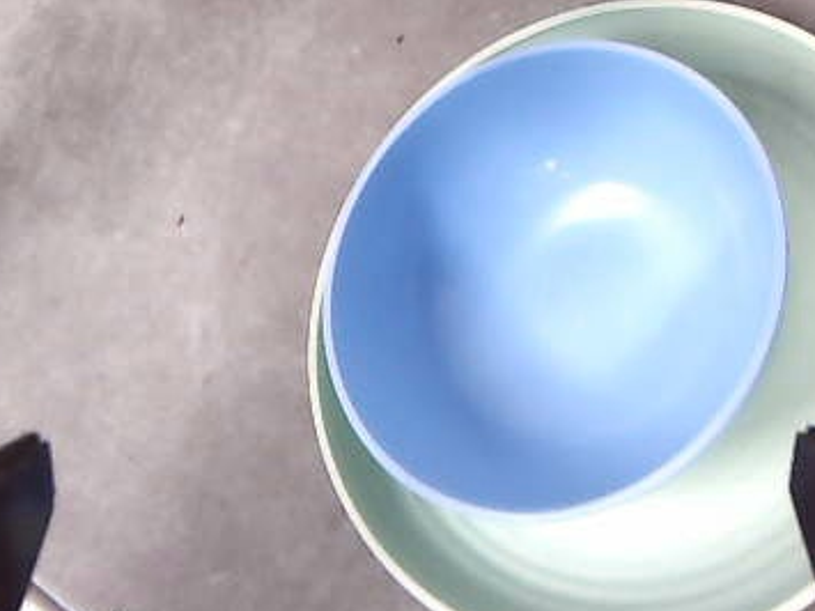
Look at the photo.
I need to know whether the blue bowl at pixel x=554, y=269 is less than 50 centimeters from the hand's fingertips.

Yes

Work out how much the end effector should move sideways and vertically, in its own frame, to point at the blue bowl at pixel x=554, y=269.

Right 4.3 centimeters and down 6.9 centimeters

